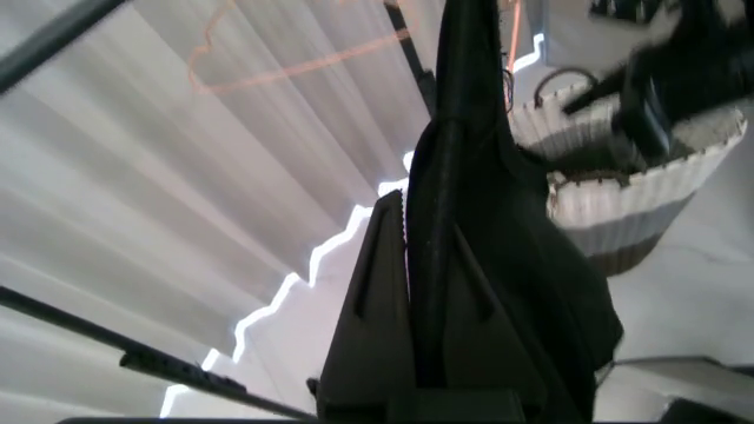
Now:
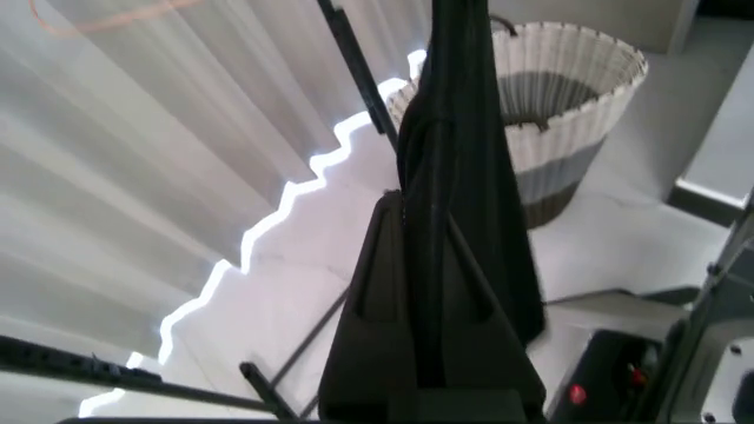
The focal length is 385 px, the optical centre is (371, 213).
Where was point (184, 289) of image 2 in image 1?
[258, 297]
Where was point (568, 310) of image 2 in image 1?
[642, 372]
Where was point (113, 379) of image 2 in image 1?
[208, 381]
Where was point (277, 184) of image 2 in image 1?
[346, 207]
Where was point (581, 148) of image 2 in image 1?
[665, 204]
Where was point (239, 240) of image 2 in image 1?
[309, 256]
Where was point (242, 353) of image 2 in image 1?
[306, 365]
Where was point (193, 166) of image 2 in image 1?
[278, 188]
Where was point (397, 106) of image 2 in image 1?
hidden
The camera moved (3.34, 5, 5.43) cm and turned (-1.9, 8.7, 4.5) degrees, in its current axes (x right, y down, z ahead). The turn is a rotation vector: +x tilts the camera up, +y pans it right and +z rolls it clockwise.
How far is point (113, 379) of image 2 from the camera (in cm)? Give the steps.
Same point in image 1: (208, 381)
Lens distortion: small
With the camera's turn undone = (208, 381) rotated by (1.9, -8.7, -4.5) degrees = (152, 394)
Disparity in x = 152 - 113 = 39 px
Pixels from centre = 152 - 371 = -219 px
Depth = (focal length * move right - pixels from centre * move ahead) / disparity = (385 * 3.34 - (-219) * 5.43) / 39 = (1285.9 - (-1189.17)) / 39 = 2475.07 / 39 = 63.5 cm
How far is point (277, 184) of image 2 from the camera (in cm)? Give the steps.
Same point in image 1: (346, 207)
Lens distortion: small
With the camera's turn undone = (346, 207) rotated by (1.9, -8.7, -4.5) degrees = (285, 198)
Disparity in y = 198 - 184 = 14 px
Pixels from centre = 198 - 213 = -15 px
Depth = (focal length * move down - pixels from centre * move ahead) / disparity = (385 * 5 - (-15) * 5.43) / 14 = (1925 - (-81.45)) / 14 = 2006.45 / 14 = 143.3 cm
